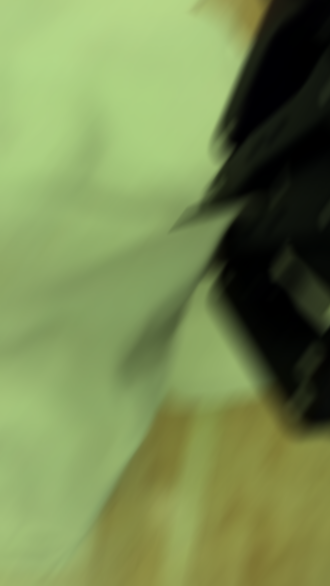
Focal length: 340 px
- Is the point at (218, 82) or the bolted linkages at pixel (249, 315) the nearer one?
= bolted linkages at pixel (249, 315)
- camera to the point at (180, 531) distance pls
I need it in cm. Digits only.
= 24.0
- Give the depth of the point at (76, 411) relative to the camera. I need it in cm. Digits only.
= 18.7
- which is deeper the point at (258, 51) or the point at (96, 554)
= point at (96, 554)
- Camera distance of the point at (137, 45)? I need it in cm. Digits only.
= 21.3
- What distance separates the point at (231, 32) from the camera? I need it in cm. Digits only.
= 23.5
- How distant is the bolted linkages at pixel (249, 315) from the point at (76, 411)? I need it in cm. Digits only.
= 12.7
